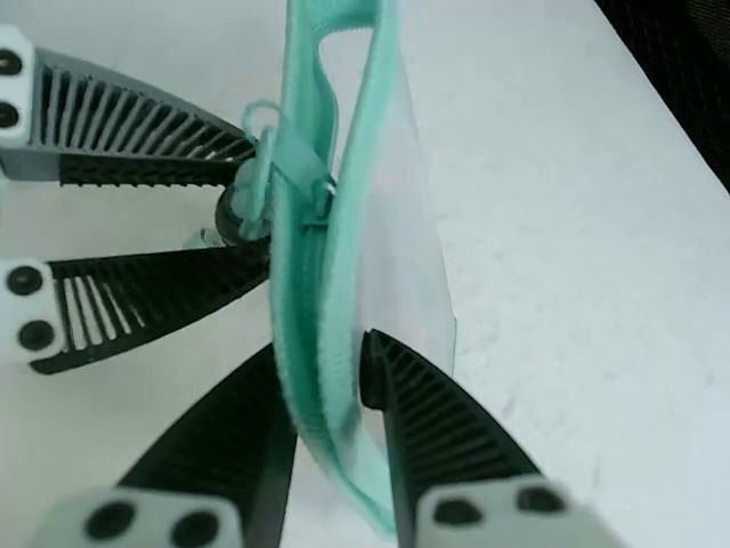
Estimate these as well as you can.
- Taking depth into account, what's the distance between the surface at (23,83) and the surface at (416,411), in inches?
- 4.0 inches
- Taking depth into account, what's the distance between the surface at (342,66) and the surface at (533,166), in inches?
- 6.0 inches
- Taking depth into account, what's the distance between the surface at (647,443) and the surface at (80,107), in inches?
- 15.0 inches
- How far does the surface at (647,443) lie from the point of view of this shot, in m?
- 0.356 meters
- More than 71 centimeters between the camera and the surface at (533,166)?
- No
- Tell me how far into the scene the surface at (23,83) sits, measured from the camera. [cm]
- 9.9 centimeters
